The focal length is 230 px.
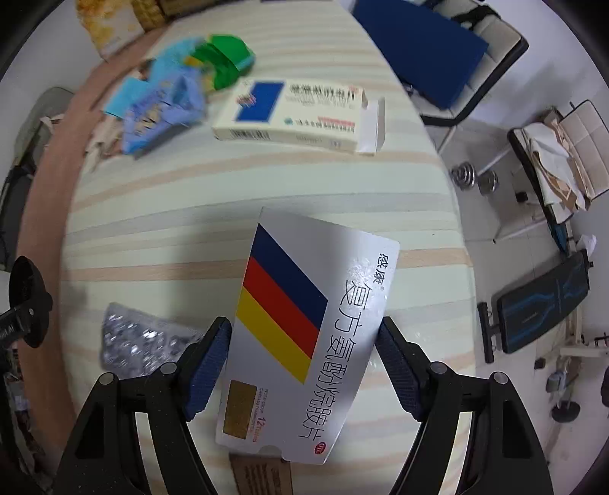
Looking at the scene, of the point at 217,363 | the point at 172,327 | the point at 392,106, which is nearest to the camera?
the point at 217,363

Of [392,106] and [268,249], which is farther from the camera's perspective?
[392,106]

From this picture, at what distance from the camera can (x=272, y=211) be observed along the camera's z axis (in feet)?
0.336

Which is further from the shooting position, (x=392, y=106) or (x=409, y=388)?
(x=392, y=106)

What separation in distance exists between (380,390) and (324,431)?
46 millimetres

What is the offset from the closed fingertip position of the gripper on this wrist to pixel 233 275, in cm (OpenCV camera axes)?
(-4.2, -2.6, 0.8)

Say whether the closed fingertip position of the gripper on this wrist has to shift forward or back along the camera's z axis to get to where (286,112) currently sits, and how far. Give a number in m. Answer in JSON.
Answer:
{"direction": "forward", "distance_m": 0.024}

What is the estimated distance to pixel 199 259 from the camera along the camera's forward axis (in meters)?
0.139

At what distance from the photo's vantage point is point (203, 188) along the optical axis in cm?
14.9

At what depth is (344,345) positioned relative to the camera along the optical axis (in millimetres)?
98

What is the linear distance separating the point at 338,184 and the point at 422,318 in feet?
0.330

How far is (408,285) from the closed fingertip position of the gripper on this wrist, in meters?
0.067

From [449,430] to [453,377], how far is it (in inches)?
0.96

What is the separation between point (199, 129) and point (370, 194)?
146mm

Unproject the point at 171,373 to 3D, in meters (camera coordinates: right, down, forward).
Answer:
(-0.045, 0.039, 0.065)

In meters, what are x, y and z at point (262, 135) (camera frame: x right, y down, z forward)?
(-0.029, -0.089, 0.154)

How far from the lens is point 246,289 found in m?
0.100

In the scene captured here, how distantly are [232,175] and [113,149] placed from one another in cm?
15.9

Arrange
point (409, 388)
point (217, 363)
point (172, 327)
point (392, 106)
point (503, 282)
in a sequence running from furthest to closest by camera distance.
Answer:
1. point (503, 282)
2. point (392, 106)
3. point (172, 327)
4. point (217, 363)
5. point (409, 388)

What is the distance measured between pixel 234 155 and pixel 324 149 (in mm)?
65

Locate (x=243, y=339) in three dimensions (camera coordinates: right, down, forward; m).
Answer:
(-0.026, 0.036, 0.098)

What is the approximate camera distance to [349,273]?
0.330 ft

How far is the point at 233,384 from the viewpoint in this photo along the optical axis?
0.096 metres

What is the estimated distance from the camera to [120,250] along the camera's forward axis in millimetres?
142

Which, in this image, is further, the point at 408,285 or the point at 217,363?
the point at 408,285

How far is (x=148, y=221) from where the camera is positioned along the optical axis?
5.74 inches

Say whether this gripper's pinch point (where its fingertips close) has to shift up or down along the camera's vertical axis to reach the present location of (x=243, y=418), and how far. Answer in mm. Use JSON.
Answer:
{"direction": "down", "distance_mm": 42}
